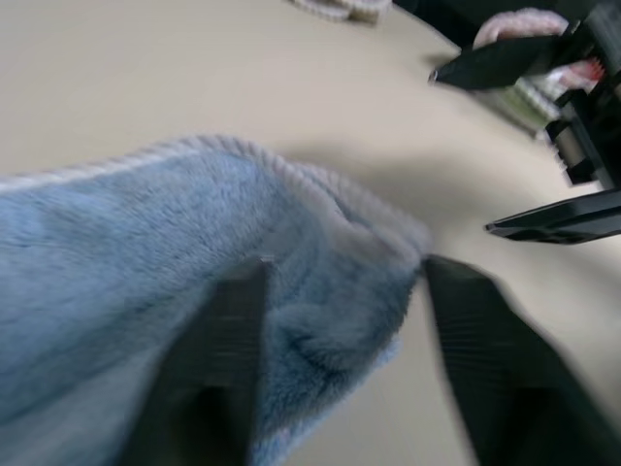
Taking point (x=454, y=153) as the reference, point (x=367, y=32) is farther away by 15.2 centimeters.
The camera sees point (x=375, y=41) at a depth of 46.7 centimeters.
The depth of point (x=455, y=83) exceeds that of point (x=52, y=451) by 6.9 centimeters.
